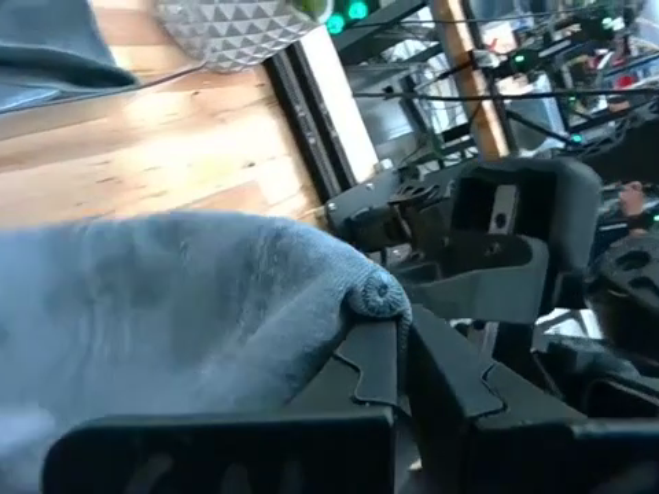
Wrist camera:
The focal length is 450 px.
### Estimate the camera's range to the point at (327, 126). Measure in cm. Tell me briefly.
The point at (327, 126) lies at roughly 62.6 centimetres from the camera.

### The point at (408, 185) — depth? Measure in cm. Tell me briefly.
The point at (408, 185) has a depth from the camera of 56.1 centimetres.

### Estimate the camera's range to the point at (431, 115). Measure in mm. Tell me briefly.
Relative to the camera, the point at (431, 115) sits at a depth of 2610 millimetres.

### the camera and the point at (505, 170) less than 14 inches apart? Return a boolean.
true

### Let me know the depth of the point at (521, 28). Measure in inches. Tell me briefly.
From where the picture was taken, the point at (521, 28) is about 72.0 inches away.

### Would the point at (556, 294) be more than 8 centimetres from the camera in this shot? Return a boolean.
true

